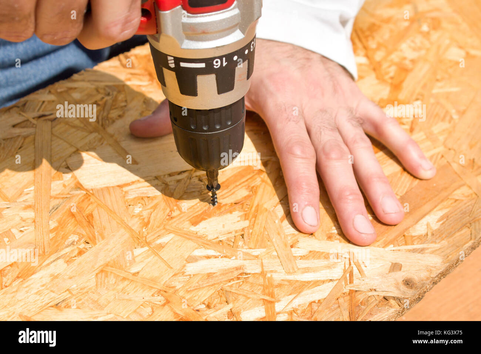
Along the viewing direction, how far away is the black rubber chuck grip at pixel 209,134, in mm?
about 385 millimetres
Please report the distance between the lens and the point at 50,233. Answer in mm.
about 447 millimetres
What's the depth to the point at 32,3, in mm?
about 326 millimetres
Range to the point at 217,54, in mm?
about 354 millimetres
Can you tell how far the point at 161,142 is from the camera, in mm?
about 519 millimetres
